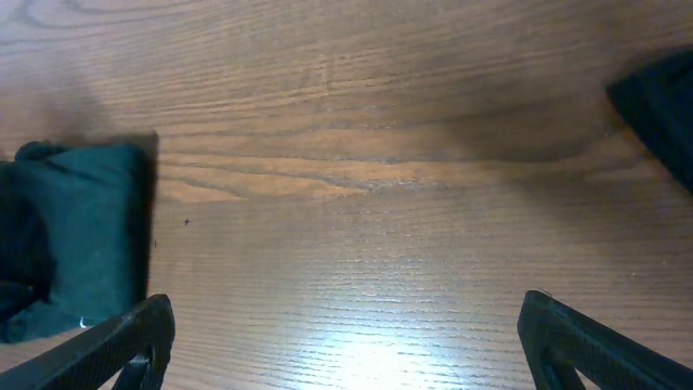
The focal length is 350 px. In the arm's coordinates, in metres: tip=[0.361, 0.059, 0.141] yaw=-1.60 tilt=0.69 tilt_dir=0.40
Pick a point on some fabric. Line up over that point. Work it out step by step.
Fabric: at (73, 190)
Going straight down, the gripper lands at: (416, 286)
Offset right in the image ≈ -0.305 m
Offset up in the image ≈ 0.077 m
Image right, in the arm's axes = (cos(yaw), sin(yaw)) = (cos(-1.60), sin(-1.60)) = (-0.029, -1.000)
Image up, in the arm's axes = (-sin(yaw), cos(yaw)) = (1.000, -0.029)
Move = offset right · image right + offset up · image up = -0.305 · (-0.029, -1.000) + 0.077 · (1.000, -0.029) = (0.086, 0.303) m
New position = tip + move = (0.361, 0.059) + (0.086, 0.303) = (0.447, 0.362) m
Distance to move = √(0.086² + 0.303²) = 0.315 m
Lined up before moving (within 0.02 m)? 0.315 ≥ 0.02, so no
